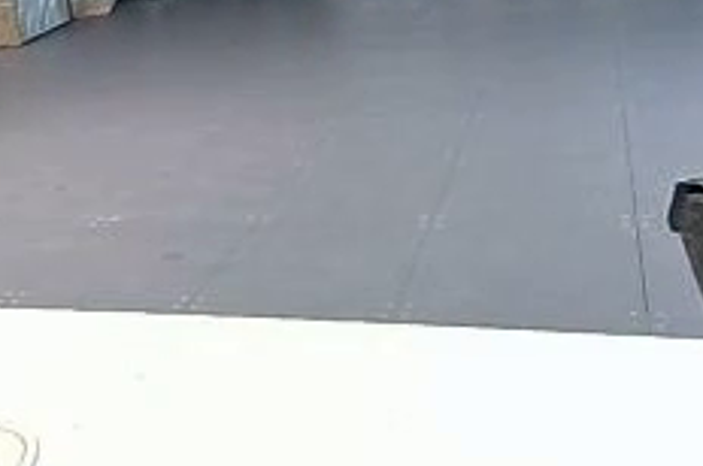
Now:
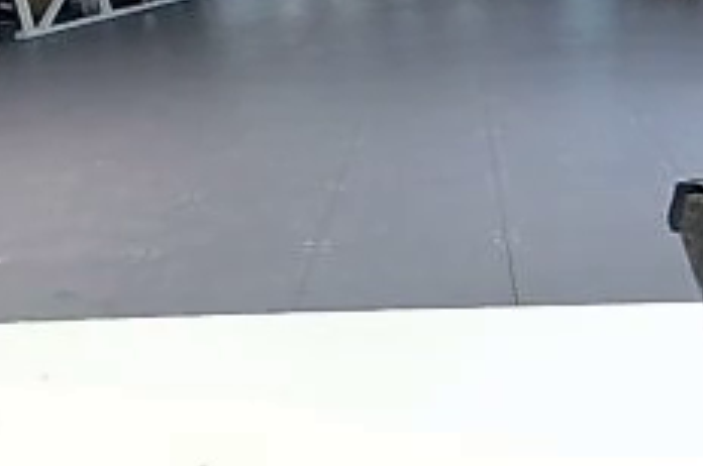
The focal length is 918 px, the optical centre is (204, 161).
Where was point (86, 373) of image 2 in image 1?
[174, 376]
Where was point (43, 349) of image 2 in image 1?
[135, 346]
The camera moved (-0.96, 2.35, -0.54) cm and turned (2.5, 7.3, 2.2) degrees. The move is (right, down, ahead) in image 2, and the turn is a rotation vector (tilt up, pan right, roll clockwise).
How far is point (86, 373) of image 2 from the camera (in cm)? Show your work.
Same point in image 1: (174, 376)
Lens distortion: small
With the camera's turn undone = (174, 376) rotated by (-2.5, -7.3, -2.2) degrees = (64, 425)
Shift in y = 425 − 373 = 52 px
Pixels from centre = 425 − 161 = 264 px
Depth = (focal length × move down − pixels from centre × move ahead) ÷ shift = (918 × 2.35 − 264 × (-0.54)) ÷ 52 = (2157.3 − (-142.56)) ÷ 52 = 2299.86 ÷ 52 = 44.2 cm
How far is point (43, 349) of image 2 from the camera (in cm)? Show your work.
Same point in image 1: (135, 346)
Lens distortion: small
With the camera's turn undone = (135, 346) rotated by (-2.5, -7.3, -2.2) degrees = (23, 397)
Shift in y = 397 − 349 = 48 px
Pixels from centre = 397 − 161 = 236 px
Depth = (focal length × move down − pixels from centre × move ahead) ÷ shift = (918 × 2.35 − 236 × (-0.54)) ÷ 48 = (2157.3 − (-127.44)) ÷ 48 = 2284.74 ÷ 48 = 47.6 cm
